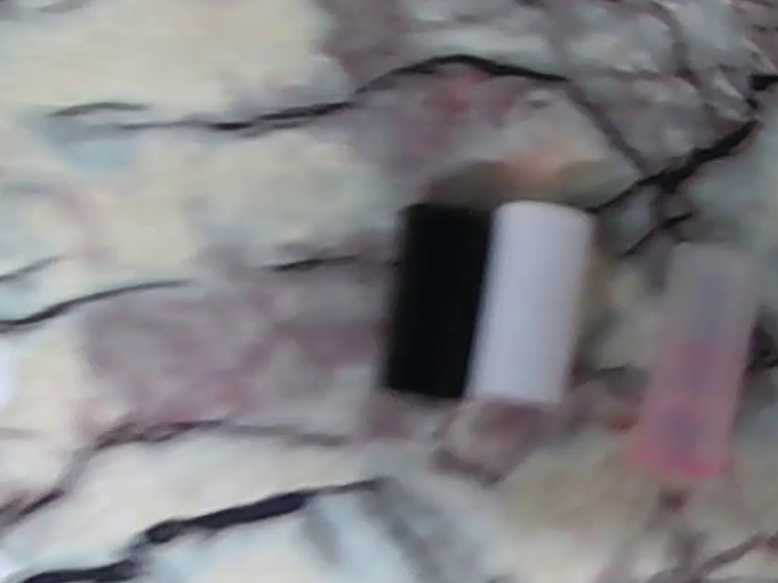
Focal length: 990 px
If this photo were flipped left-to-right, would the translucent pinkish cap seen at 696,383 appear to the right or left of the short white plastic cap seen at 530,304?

Left

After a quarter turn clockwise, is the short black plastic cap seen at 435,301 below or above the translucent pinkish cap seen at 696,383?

Above

